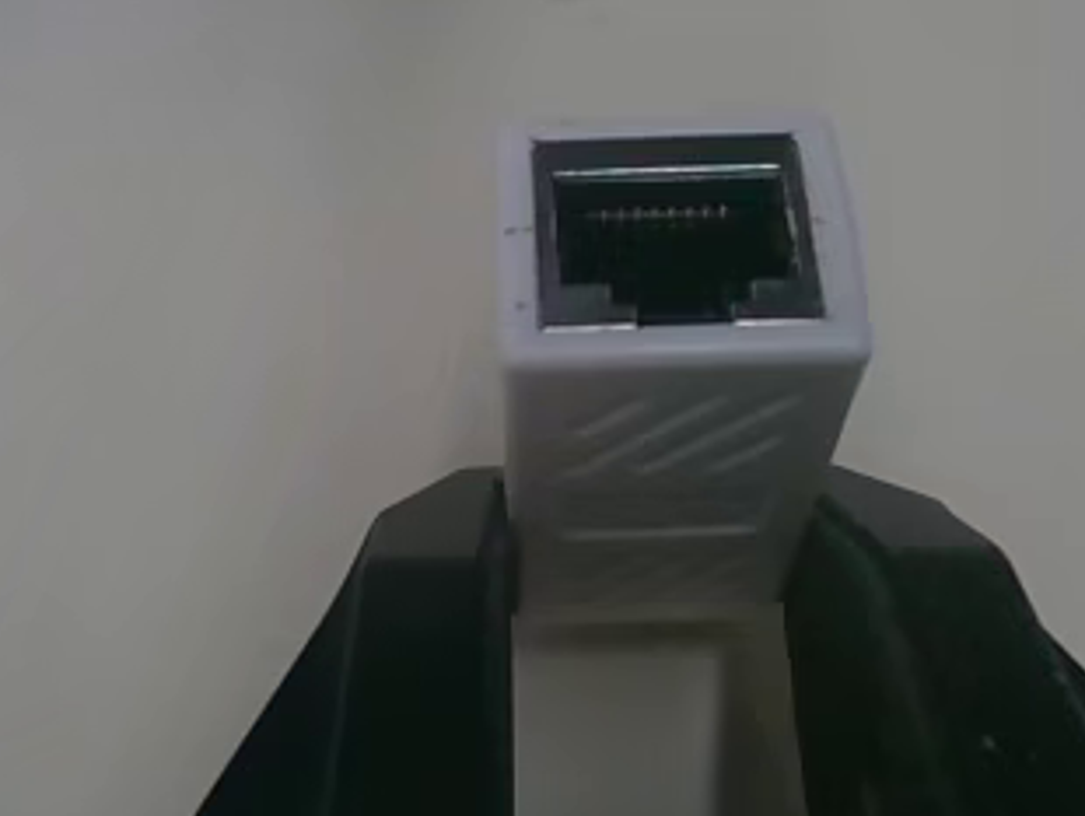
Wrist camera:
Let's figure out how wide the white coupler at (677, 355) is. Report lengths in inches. about 0.8 inches
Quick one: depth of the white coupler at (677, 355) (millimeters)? about 78 millimeters
